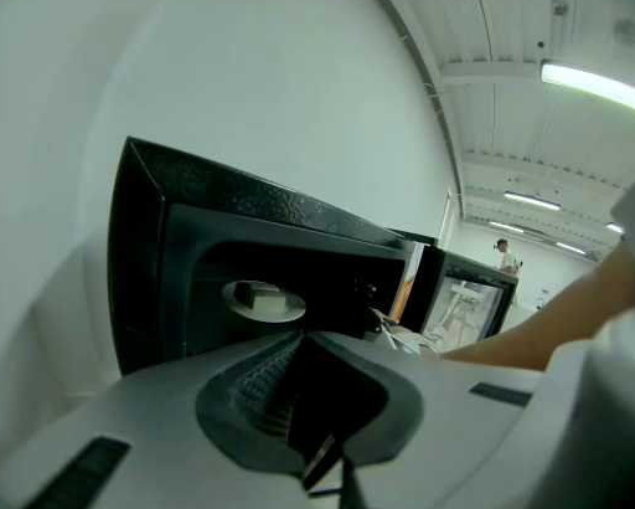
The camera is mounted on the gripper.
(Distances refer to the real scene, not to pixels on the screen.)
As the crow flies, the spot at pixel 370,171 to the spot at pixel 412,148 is 73.5cm.
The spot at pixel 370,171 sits 102.2cm from the camera.
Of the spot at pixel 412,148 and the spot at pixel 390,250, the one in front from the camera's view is the spot at pixel 390,250.
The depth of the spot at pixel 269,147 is 56.2cm.
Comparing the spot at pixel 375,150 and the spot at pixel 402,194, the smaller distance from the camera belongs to the spot at pixel 375,150.
